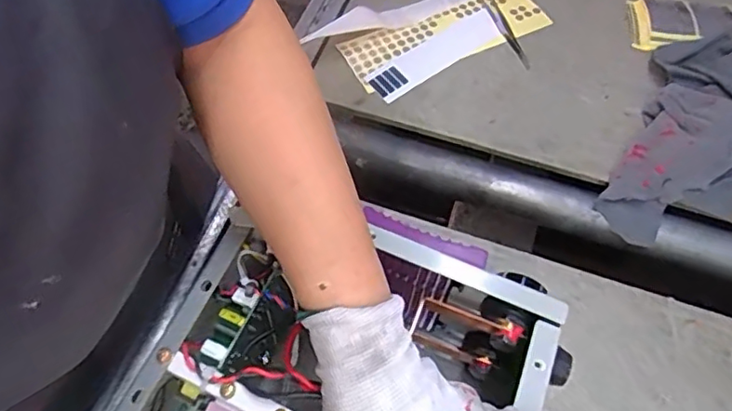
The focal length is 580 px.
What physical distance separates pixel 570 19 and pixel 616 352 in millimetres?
408

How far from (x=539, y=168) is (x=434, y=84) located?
0.147 metres

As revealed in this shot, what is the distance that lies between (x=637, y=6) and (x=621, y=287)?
379mm

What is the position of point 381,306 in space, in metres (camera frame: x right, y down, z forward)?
(0.008, 0.053, 0.315)

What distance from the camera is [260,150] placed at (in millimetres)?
319

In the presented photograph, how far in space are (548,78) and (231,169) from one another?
17.89 inches

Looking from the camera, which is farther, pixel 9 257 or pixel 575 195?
pixel 575 195

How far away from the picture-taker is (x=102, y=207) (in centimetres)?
24.6

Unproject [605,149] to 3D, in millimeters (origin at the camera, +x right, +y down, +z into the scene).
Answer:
(248, -59, 614)

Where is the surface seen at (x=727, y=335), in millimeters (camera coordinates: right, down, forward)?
(311, 111, 524)

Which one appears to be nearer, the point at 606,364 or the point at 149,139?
the point at 149,139

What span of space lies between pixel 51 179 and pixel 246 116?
0.121 metres

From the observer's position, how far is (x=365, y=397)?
0.988 ft

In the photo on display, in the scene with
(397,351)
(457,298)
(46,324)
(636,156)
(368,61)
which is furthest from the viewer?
(368,61)

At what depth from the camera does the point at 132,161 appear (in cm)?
25.4

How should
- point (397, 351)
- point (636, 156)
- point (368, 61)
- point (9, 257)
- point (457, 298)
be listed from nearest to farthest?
point (9, 257) < point (397, 351) < point (457, 298) < point (636, 156) < point (368, 61)

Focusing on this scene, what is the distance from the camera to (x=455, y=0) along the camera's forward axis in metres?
0.728

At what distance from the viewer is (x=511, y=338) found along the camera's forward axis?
395 mm

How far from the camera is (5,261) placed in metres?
0.210

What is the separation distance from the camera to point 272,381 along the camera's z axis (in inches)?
13.74

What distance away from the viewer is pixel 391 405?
30.2 cm

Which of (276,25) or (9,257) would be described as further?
(276,25)

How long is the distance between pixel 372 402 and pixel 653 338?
0.329 metres
